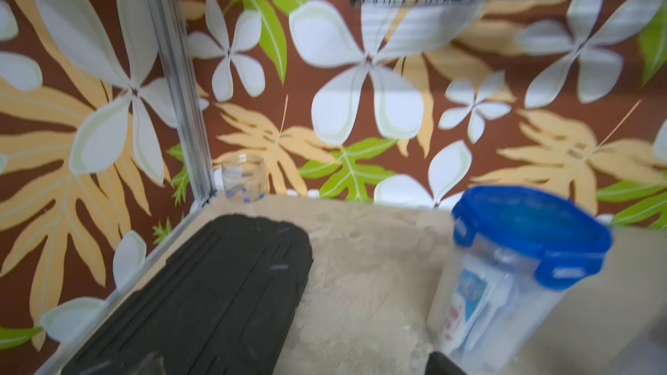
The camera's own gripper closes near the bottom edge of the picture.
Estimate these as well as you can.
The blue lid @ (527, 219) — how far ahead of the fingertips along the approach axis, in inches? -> The blue lid @ (527, 219): 3.7 in.
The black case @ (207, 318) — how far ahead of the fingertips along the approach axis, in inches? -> The black case @ (207, 318): 3.7 in.
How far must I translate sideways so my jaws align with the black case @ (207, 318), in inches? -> 2.8 in to the left, roughly.
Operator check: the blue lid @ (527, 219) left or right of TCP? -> Pretty sure it's right.
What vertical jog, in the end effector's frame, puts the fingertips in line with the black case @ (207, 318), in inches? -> Move the gripper 3.0 in down.
